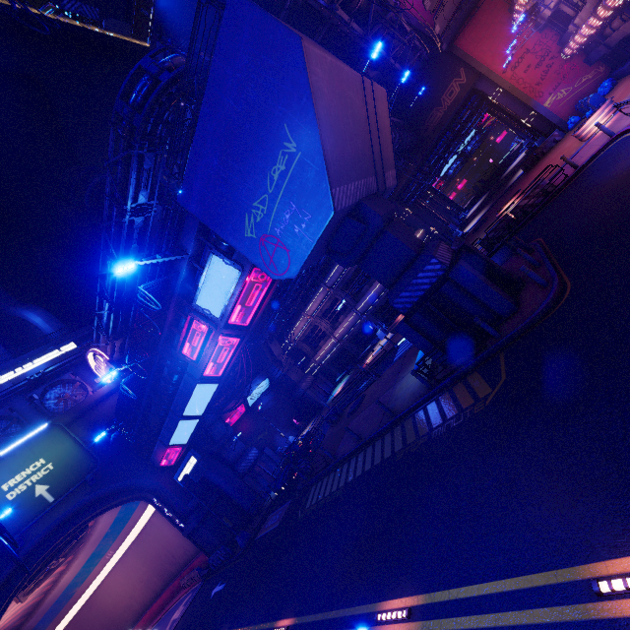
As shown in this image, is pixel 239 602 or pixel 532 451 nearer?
pixel 532 451

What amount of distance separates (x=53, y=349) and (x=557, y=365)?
40.0 metres

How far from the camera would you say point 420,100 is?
1260 inches

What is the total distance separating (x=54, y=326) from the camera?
36500 millimetres

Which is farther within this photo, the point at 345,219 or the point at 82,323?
the point at 82,323

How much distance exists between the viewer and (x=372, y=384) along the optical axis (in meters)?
23.9

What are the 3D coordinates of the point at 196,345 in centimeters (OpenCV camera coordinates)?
(-650, 164, 1725)

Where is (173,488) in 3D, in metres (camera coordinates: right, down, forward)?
(-12.54, 15.42, 27.95)

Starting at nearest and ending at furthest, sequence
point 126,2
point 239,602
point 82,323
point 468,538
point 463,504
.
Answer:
point 468,538
point 463,504
point 126,2
point 239,602
point 82,323

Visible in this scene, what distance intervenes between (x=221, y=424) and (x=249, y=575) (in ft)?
48.0

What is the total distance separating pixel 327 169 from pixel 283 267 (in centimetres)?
401

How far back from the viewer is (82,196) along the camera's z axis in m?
45.9

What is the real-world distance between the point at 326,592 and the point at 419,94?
37.9 meters

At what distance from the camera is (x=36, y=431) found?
82.6 feet

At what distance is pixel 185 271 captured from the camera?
1548cm

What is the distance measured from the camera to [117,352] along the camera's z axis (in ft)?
112

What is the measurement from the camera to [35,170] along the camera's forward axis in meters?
49.1

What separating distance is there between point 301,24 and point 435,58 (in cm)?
1668

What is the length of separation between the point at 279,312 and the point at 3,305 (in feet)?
118

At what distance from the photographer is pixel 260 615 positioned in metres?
13.0

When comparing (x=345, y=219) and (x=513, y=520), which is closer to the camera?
(x=513, y=520)

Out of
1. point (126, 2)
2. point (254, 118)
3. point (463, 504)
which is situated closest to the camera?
point (463, 504)

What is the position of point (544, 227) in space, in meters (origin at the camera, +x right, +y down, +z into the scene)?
(11.68, -4.43, 16.00)
